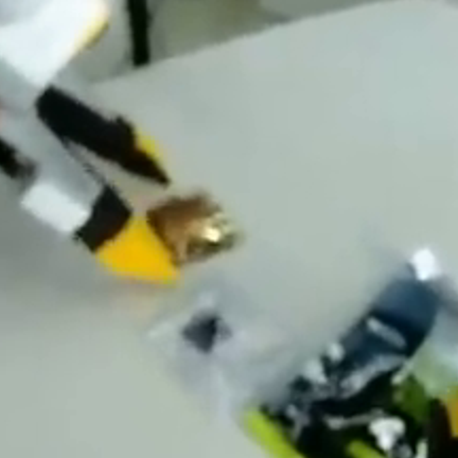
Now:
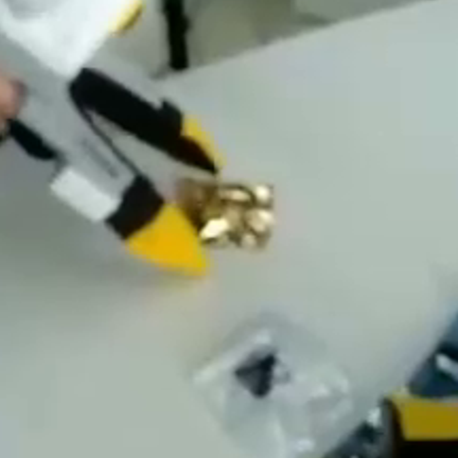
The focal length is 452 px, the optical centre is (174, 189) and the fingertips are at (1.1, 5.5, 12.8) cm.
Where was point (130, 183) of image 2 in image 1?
[99, 193]
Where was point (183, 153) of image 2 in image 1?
[138, 167]
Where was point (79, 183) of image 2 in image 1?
[50, 195]
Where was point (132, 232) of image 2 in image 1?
[101, 243]
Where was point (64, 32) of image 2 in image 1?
[37, 42]
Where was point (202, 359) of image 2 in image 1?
[153, 319]
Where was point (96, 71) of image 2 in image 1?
[60, 90]
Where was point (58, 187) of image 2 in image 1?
[28, 200]
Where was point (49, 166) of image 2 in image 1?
[19, 181]
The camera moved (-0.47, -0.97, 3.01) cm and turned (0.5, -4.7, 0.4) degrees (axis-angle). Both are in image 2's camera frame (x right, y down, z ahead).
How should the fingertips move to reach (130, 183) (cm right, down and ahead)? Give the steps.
In image 1: (99, 193)
Lens distortion: too large to triangulate
Estimated depth ≈ 22.9 cm
Right of the camera = (x - centre x) · depth / focal length = (130 - 174) · 22.9 / 452 = -2.2 cm
Down from the camera = (y - centre y) · depth / focal length = (183 - 189) · 22.9 / 452 = -0.3 cm
From the fingertips = (right, down, depth) - fingertips = (-2.2, -0.3, 22.9) - (1.1, 5.5, 12.8) = (-3.3, -5.8, 10.1) cm
Between the fingers? no
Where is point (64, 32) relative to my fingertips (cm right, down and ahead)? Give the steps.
In image 1: (37, 42)
Lens distortion: too large to triangulate
Estimated depth ≈ 18.2 cm
Right of the camera ≈ -4.7 cm
Down from the camera ≈ -6.8 cm
From the fingertips = (right, down, depth) - fingertips = (-4.7, -6.8, 18.2) - (1.1, 5.5, 12.8) = (-5.8, -12.3, 5.4) cm
Between the fingers? no
